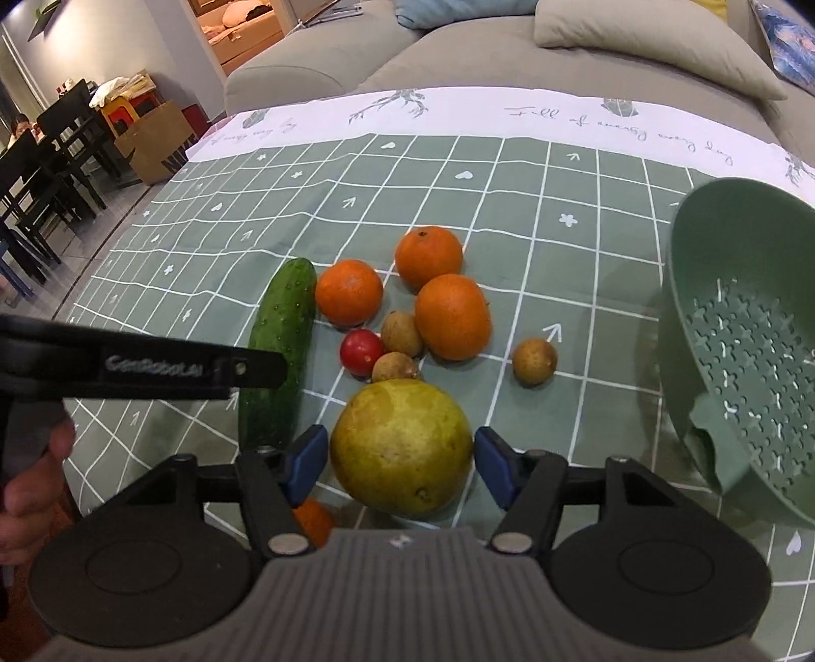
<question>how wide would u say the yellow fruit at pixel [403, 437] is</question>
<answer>5.9 cm</answer>
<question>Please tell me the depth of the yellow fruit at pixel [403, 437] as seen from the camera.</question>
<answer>14.3 cm</answer>
